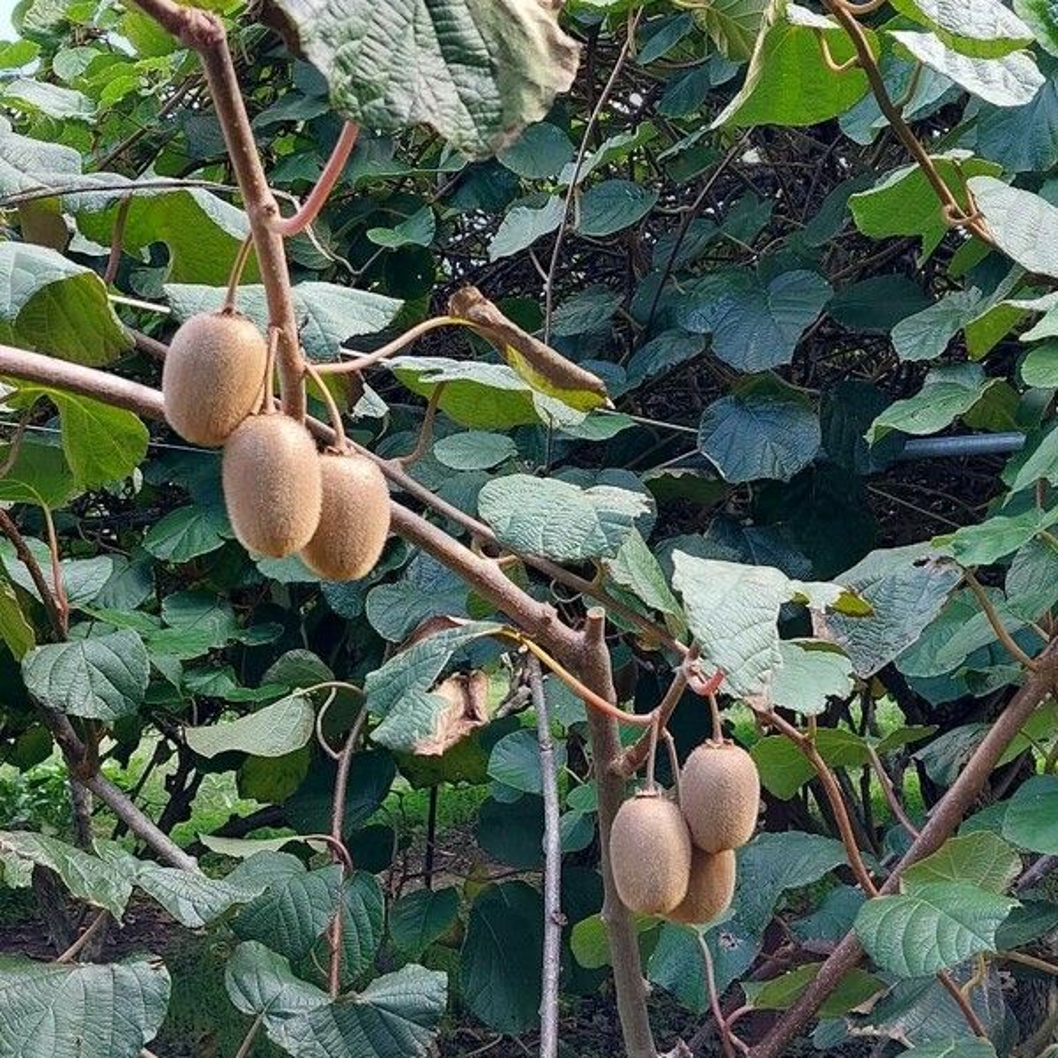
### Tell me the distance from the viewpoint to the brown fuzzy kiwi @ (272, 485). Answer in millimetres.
927 millimetres

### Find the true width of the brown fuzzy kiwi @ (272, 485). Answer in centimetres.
4.2 centimetres

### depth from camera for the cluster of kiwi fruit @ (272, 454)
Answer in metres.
0.925 metres

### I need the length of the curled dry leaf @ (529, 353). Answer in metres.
0.098 metres

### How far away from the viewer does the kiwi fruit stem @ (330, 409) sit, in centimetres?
96.1 centimetres

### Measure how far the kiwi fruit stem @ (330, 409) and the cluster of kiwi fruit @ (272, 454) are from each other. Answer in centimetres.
4.7 centimetres

